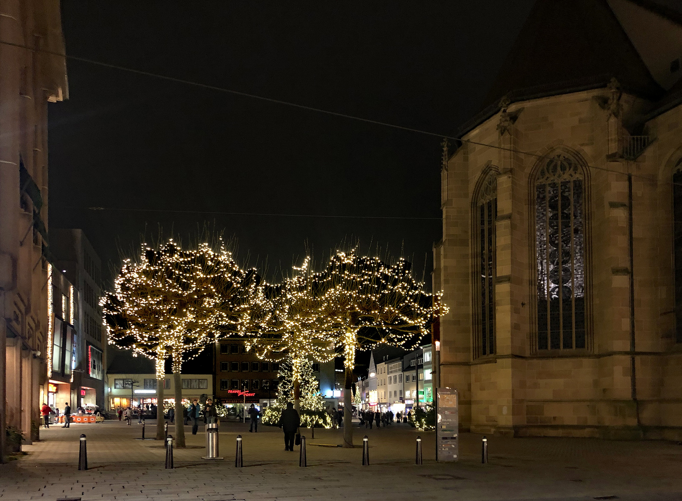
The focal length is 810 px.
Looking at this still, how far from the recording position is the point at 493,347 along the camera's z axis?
1516 inches

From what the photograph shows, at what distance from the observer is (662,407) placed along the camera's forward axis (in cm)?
3341

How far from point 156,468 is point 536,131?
25250 millimetres

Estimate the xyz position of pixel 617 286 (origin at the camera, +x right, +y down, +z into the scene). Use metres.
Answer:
(11.58, 1.53, 33.84)

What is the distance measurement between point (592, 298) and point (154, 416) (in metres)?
48.9

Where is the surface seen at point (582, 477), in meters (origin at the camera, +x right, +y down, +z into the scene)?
(5.05, 4.74, 16.89)

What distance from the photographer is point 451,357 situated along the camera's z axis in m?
40.5

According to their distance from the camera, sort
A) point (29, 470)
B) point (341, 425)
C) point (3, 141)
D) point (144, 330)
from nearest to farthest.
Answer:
point (29, 470), point (3, 141), point (144, 330), point (341, 425)

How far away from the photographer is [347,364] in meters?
27.4

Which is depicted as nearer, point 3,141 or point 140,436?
point 3,141

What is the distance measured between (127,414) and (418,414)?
29038 millimetres

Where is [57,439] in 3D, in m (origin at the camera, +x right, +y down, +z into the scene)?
(-11.68, 7.79, 33.22)

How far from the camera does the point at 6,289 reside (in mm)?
20766

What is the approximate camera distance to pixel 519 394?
116 ft

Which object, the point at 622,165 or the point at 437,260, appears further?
the point at 437,260

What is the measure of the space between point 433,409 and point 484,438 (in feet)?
67.5

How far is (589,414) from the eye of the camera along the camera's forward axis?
114 ft

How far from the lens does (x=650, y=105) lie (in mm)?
36938

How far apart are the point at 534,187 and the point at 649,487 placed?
23.5 meters

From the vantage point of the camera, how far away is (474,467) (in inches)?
741

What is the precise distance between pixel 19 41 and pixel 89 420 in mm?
43759

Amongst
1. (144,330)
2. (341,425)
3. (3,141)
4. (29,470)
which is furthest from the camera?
(341,425)

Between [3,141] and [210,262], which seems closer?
[3,141]
